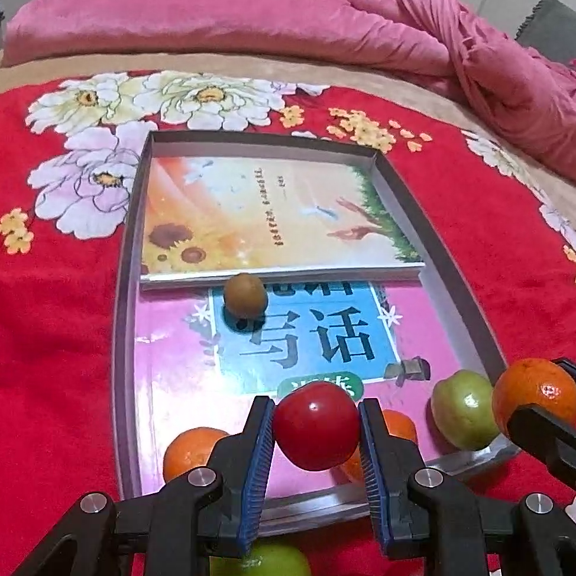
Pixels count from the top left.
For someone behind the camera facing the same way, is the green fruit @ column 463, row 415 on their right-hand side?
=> yes
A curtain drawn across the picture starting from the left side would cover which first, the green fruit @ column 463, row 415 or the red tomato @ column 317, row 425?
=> the red tomato
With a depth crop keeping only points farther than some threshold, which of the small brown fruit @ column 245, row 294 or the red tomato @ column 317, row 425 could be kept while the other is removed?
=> the small brown fruit
